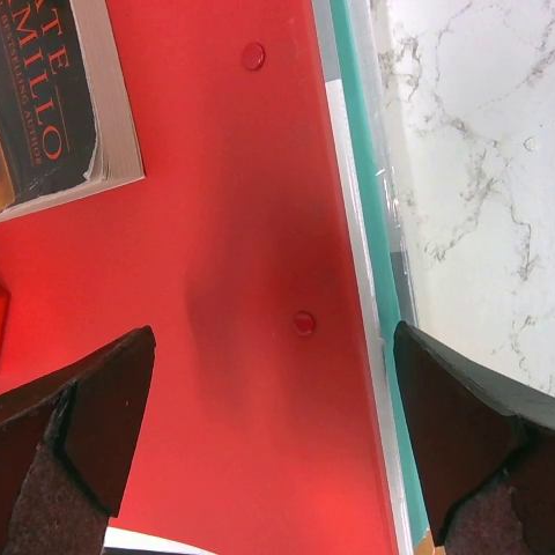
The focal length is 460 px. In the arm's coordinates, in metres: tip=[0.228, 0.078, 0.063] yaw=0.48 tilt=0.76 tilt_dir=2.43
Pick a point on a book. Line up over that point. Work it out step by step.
Book: at (17, 126)
Where the gripper would land: (282, 326)
Gap right in the image ≈ -0.107 m
Gap up in the image ≈ 0.073 m
Image right, in the arm's axes = (cos(yaw), sin(yaw)) = (cos(0.48), sin(0.48)) = (0.887, 0.462)
Image up, in the arm's axes = (-sin(yaw), cos(yaw)) = (-0.462, 0.887)
Move = gap right × image right + gap up × image up = -0.107 × (0.887, 0.462) + 0.073 × (-0.462, 0.887) = (-0.129, 0.015) m
New position = tip + move = (0.228, 0.078) + (-0.129, 0.015) = (0.099, 0.093) m
Distance to move = √((-0.129)² + 0.015²) = 0.130 m
Lined up before the move (within 0.02 m)? 0.130 ≥ 0.02, so no
